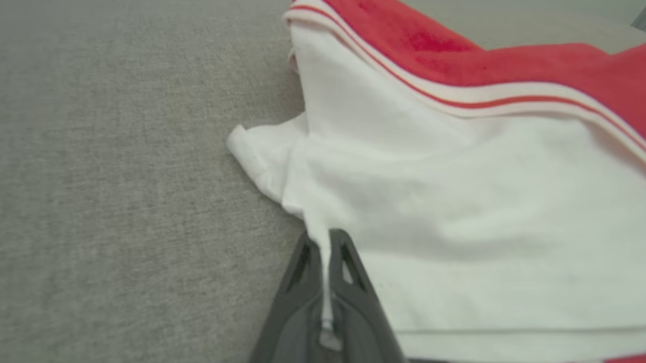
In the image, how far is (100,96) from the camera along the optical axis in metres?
0.14

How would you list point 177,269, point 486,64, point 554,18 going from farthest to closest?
point 554,18
point 486,64
point 177,269

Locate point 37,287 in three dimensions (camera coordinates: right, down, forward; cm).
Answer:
(-7.5, 2.8, 8.7)

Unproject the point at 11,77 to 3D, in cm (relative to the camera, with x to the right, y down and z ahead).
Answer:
(-12.9, -4.3, 14.4)

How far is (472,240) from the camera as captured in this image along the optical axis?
3.87 inches

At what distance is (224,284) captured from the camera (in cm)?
9.5

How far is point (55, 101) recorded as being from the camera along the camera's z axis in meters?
0.14

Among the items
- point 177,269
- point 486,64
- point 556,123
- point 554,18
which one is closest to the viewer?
point 177,269

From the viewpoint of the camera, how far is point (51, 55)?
0.522ft

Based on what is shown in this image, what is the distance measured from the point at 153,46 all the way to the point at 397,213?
0.15 m

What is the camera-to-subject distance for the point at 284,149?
0.403 feet

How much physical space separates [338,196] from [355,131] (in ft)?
0.09

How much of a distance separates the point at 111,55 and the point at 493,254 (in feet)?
0.60

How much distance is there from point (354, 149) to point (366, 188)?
0.02m

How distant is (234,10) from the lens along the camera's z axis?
22.6 centimetres

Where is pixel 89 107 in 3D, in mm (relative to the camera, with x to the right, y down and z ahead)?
(-91, -29, 137)

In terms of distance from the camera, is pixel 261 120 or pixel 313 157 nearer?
pixel 313 157

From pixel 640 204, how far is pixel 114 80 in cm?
21.0

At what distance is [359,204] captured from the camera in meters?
0.11

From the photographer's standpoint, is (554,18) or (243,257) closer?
(243,257)

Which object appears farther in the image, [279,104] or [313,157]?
[279,104]

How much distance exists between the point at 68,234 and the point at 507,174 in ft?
0.45

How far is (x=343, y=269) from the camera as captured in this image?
0.09 meters
